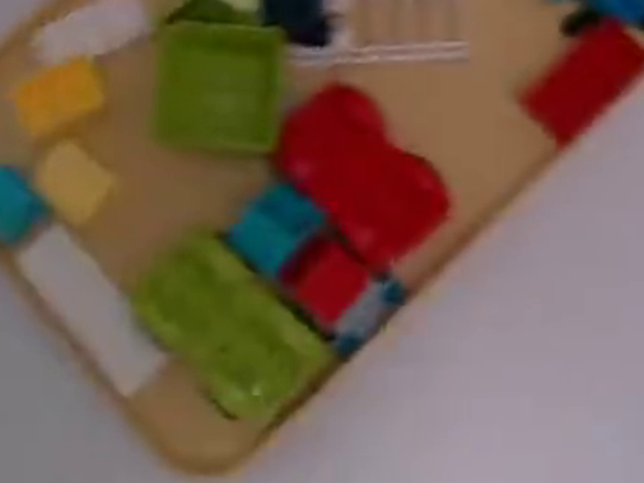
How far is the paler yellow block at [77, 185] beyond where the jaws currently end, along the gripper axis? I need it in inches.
10.8 in
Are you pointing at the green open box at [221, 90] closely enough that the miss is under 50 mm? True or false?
false
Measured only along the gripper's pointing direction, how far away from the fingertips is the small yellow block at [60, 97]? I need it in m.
0.301 m
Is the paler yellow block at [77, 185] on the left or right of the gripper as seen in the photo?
left
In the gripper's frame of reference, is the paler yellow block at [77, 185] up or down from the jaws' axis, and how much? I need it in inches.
4.3 in down
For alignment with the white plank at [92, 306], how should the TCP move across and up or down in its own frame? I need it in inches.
4.5 in left, then 6.5 in down
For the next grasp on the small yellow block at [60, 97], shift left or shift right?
left
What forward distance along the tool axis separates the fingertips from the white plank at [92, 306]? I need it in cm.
24.1 cm
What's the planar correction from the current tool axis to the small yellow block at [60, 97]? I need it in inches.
5.3 in left, then 2.7 in down
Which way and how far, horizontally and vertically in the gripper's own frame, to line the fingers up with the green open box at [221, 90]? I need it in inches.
1.8 in left, then 2.3 in down
